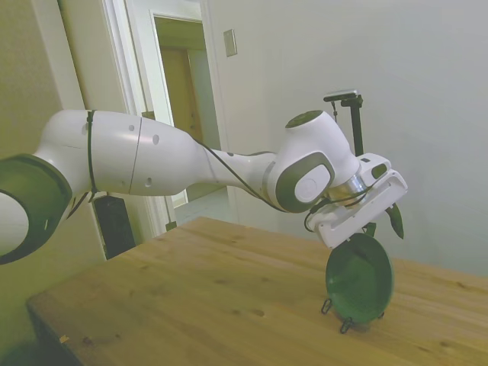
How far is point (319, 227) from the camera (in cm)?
56.7
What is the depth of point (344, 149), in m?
0.505
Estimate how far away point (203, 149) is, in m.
0.511
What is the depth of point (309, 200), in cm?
48.3
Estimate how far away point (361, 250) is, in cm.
61.1
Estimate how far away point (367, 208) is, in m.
0.575
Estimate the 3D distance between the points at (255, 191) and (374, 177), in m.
0.216
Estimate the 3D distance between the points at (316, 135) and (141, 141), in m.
0.270
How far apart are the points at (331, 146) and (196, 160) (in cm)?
22.2
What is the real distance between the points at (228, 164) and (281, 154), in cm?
10.8
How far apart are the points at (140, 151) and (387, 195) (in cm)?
45.7
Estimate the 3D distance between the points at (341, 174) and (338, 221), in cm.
10.7
